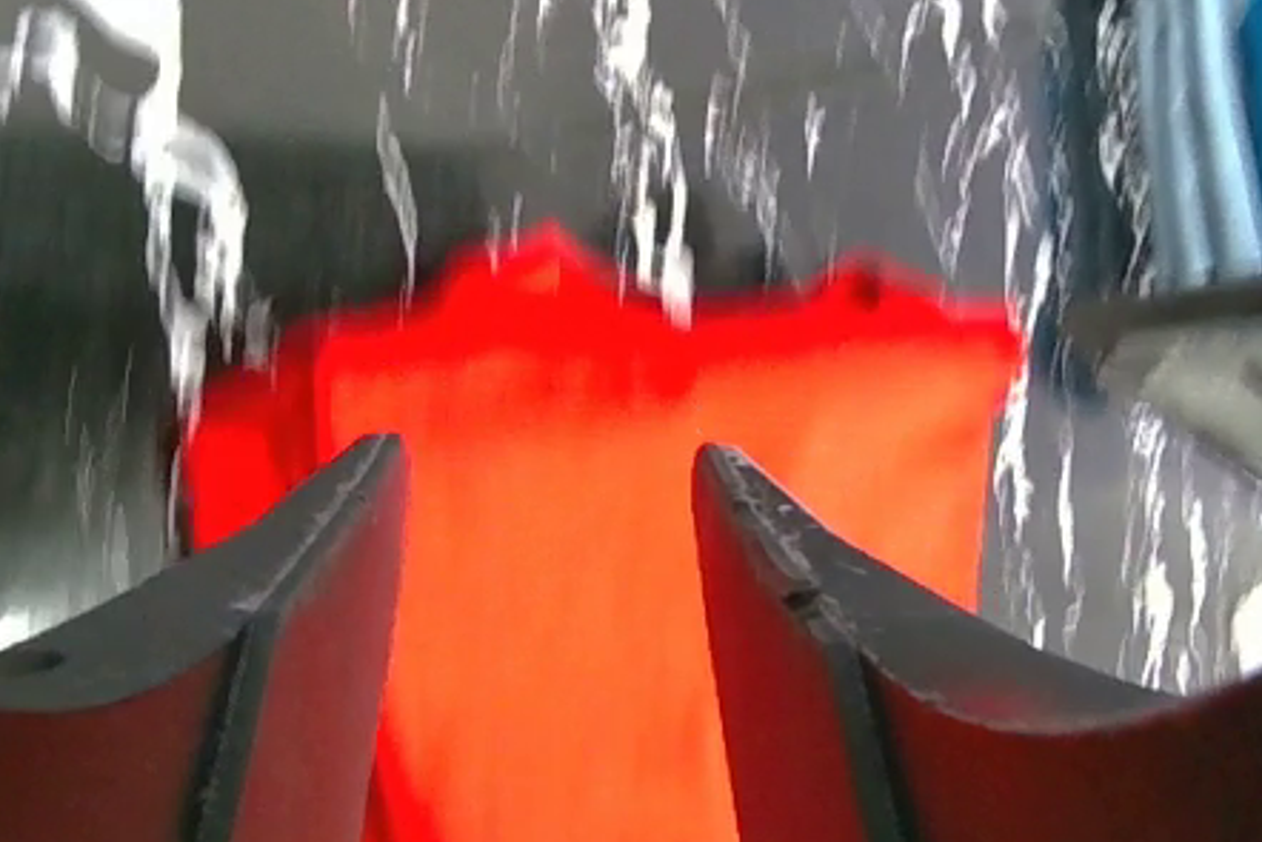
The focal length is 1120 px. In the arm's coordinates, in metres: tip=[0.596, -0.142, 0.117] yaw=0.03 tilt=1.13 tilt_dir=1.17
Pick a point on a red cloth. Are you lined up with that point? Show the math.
Red cloth: at (532, 506)
Going straight down, the gripper lands at: (263, 459)
Error right in the image ~ 0.048 m
Error up in the image ~ -0.008 m
Image right, in the arm's axes = (cos(yaw), sin(yaw)) = (cos(0.03), sin(0.03)) = (1.000, 0.030)
Image up, in the arm's axes = (-sin(yaw), cos(yaw)) = (-0.030, 1.000)
Move = error right * image right + error up * image up = 0.048 * (1.000, 0.030) + (-0.008) * (-0.030, 1.000) = (0.048, -0.007) m
Goal = tip + move = (0.596, -0.142) + (0.048, -0.007) = (0.644, -0.149) m
Length of the move = sqrt(0.048**2 + (-0.007)**2) = 0.049 m
Lined up (within 0.02 m)? 0.049 >= 0.02, so no
